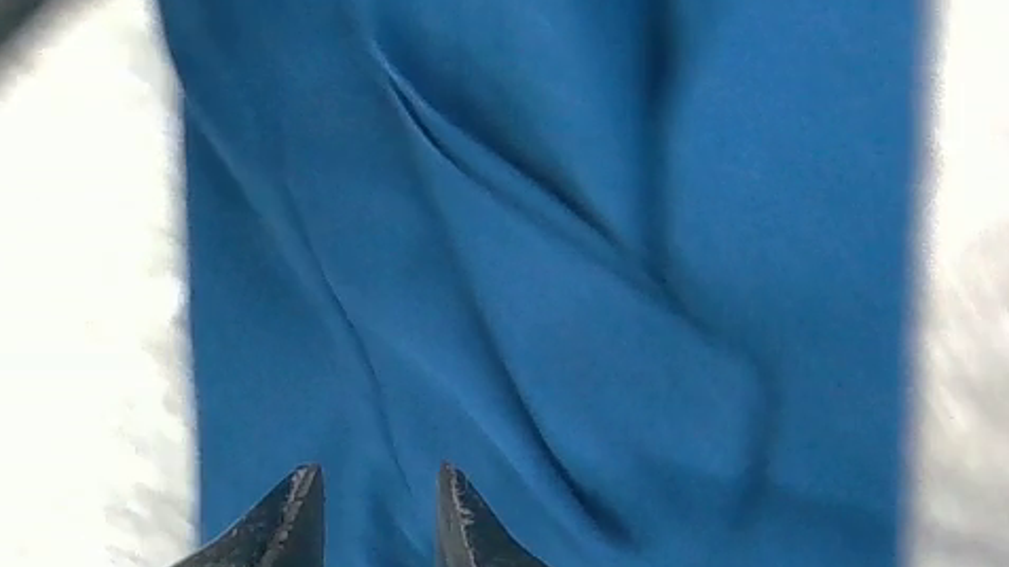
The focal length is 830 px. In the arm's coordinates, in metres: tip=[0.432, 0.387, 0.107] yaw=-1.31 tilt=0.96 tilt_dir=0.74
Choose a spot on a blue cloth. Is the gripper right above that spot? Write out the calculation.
Blue cloth: at (551, 153)
Spot straight below the gripper: (567, 437)
Offset right in the picture ≈ -0.002 m
Offset up in the picture ≈ 0.072 m
Picture right, in the arm's axes = (cos(yaw), sin(yaw)) = (cos(-1.31), sin(-1.31)) = (0.258, -0.966)
Picture up, in the arm's axes = (-sin(yaw), cos(yaw)) = (0.966, 0.258)
Move = offset right × picture right + offset up × picture up = -0.002 × (0.258, -0.966) + 0.072 × (0.966, 0.258) = (0.069, 0.021) m
Goal = tip + move = (0.432, 0.387) + (0.069, 0.021) = (0.501, 0.408) m
Distance to move = √(0.069² + 0.021²) = 0.072 m
Lined up (within 0.02 m)? 0.072 ≥ 0.02, so no
